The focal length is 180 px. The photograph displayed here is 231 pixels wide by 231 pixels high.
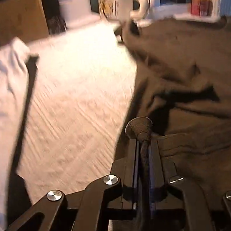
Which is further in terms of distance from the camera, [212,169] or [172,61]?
[172,61]

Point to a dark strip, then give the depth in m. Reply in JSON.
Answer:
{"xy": [25, 115], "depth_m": 0.224}

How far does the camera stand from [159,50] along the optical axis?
25.6 centimetres

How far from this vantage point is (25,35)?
350 mm

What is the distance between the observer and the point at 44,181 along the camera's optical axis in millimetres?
162

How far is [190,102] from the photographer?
204mm

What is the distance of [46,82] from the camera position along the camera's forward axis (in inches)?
10.45

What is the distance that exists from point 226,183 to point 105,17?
0.444 m

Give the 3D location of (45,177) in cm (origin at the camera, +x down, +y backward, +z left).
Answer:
(6.2, -16.5, 7.1)

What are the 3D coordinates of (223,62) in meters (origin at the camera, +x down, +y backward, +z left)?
(-0.086, -0.252, -0.178)

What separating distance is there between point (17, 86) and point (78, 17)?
0.295 m

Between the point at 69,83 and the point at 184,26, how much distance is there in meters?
0.279

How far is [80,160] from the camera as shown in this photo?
0.176 metres

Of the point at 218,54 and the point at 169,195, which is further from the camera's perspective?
the point at 218,54

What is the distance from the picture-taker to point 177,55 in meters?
0.265

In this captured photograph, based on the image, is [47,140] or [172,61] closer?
[47,140]

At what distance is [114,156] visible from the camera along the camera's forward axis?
175 millimetres

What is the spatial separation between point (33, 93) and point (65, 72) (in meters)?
0.061
